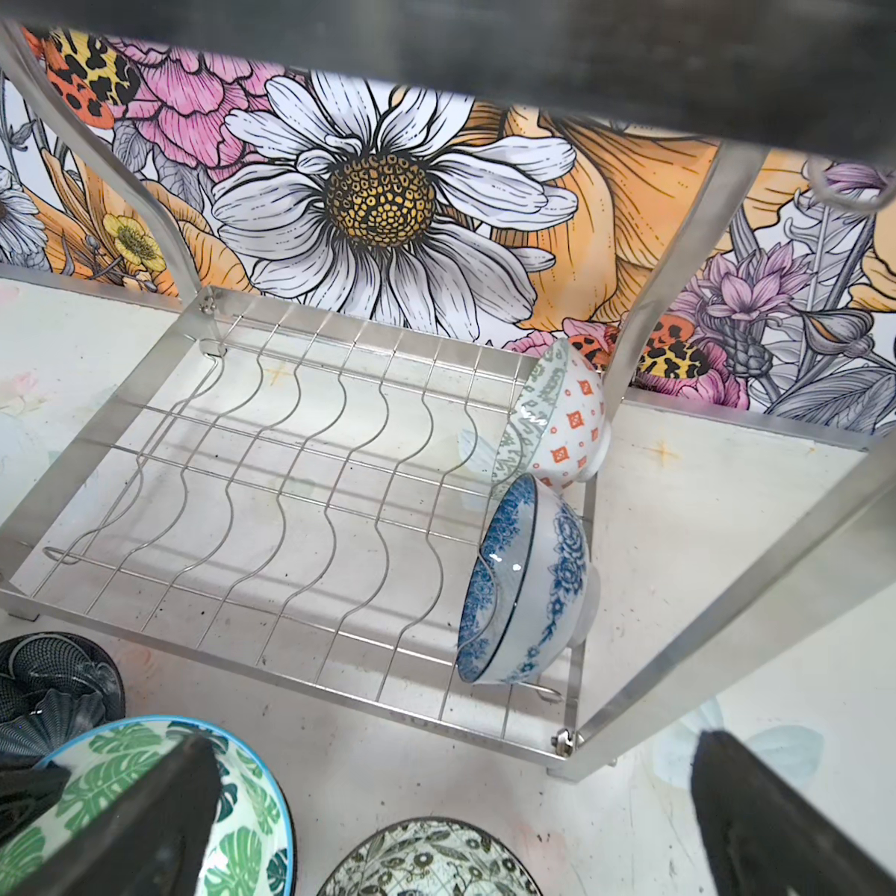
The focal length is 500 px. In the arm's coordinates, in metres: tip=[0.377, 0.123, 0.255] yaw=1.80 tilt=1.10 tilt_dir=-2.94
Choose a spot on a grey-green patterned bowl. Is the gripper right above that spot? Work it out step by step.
Grey-green patterned bowl: pixel (427, 856)
Where the gripper would land: (432, 827)
Error right in the picture ≈ -0.002 m
Error up in the picture ≈ -0.011 m
Picture right, in the arm's axes = (cos(yaw), sin(yaw)) = (cos(1.80), sin(1.80)) = (-0.227, 0.974)
Picture up, in the arm's axes = (-sin(yaw), cos(yaw)) = (-0.974, -0.227)
Move = error right * picture right + error up * picture up = -0.002 * (-0.227, 0.974) + (-0.011) * (-0.974, -0.227) = (0.011, 0.001) m
Goal = tip + move = (0.377, 0.123) + (0.011, 0.001) = (0.388, 0.124) m
Length of the move = sqrt(0.011^2 + 0.001^2) = 0.011 m
Lined up (within 0.02 m)? 0.011 < 0.02, so yes
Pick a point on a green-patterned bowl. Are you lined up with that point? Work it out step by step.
Green-patterned bowl: pixel (248, 866)
Where the gripper would land: (432, 827)
Error right in the picture ≈ -0.085 m
Error up in the picture ≈ -0.013 m
Picture right, in the arm's axes = (cos(yaw), sin(yaw)) = (cos(1.80), sin(1.80)) = (-0.227, 0.974)
Picture up, in the arm's axes = (-sin(yaw), cos(yaw)) = (-0.974, -0.227)
Move = error right * picture right + error up * picture up = -0.085 * (-0.227, 0.974) + (-0.013) * (-0.974, -0.227) = (0.032, -0.080) m
Goal = tip + move = (0.377, 0.123) + (0.032, -0.080) = (0.409, 0.043) m
Length of the move = sqrt(0.032^2 + (-0.080)^2) = 0.086 m
Lined up (within 0.02 m)? 0.086 >= 0.02, so no
